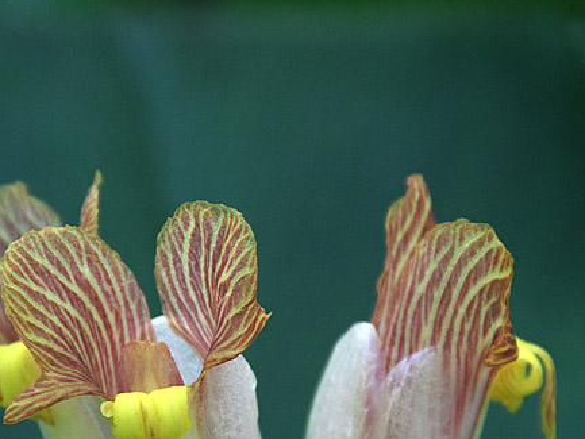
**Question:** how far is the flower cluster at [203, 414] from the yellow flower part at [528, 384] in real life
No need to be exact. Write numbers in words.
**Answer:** thirty-four millimetres

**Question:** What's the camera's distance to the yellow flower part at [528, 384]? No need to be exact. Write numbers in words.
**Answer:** one hundred sixty-two millimetres

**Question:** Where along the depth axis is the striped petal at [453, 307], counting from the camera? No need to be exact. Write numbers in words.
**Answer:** one hundred fifty-six millimetres

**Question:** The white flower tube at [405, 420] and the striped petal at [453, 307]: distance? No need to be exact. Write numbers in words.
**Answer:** twelve millimetres

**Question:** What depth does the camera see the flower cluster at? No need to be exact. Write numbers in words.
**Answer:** one hundred fifty-four millimetres

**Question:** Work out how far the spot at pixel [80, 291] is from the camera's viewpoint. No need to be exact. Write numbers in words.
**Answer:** one hundred fifty millimetres

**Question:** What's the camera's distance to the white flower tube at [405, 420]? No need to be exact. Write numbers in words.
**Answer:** one hundred fifty-eight millimetres

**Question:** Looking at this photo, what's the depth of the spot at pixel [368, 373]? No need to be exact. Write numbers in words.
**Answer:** one hundred sixty millimetres

